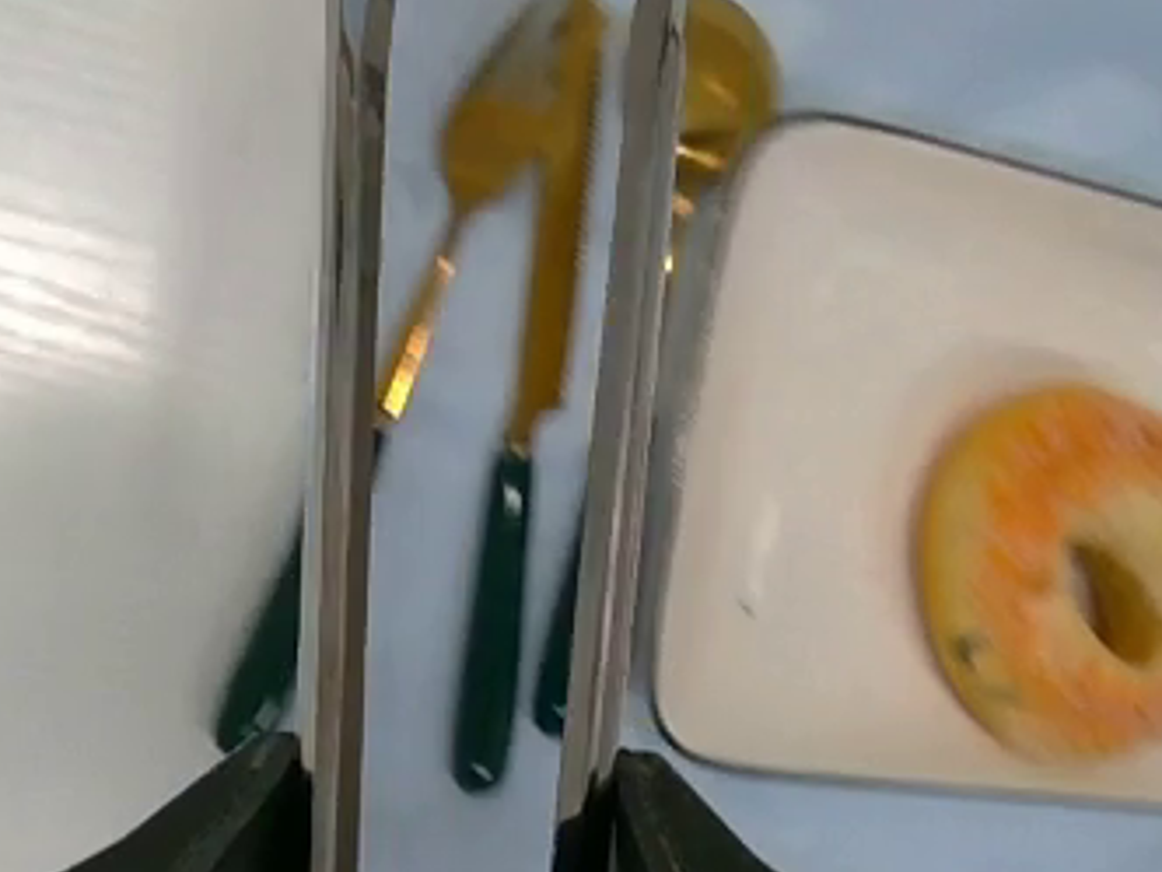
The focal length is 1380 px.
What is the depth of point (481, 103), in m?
0.30
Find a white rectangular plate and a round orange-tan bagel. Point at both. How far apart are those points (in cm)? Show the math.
White rectangular plate: at (904, 281), depth ≈ 32.9 cm
Round orange-tan bagel: at (1076, 572), depth ≈ 33.6 cm
Difference in the image plane ≈ 8.2 cm
Depth difference = 33.6 − 32.9 = 0.7 cm
Total distance = √(difference in the image plane² + depth difference²) = √(8.2² + 0.7²) = 8.2 cm
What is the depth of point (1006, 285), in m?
0.34
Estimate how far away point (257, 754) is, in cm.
13.8
